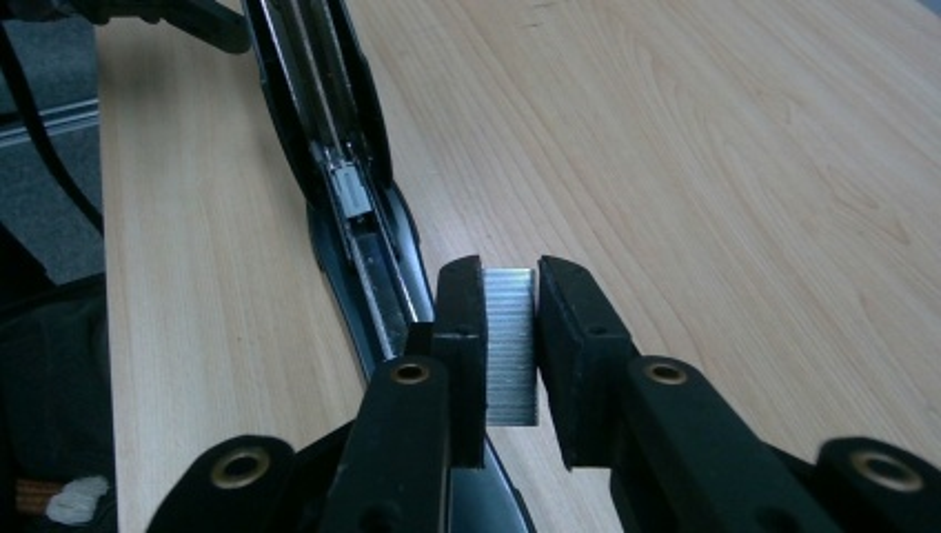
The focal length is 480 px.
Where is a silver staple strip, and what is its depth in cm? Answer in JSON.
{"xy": [513, 345], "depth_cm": 9.7}
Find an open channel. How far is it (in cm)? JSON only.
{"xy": [349, 212], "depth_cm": 21.8}
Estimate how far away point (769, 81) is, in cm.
33.1
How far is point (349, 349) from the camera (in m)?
0.23
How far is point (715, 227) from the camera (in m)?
0.27
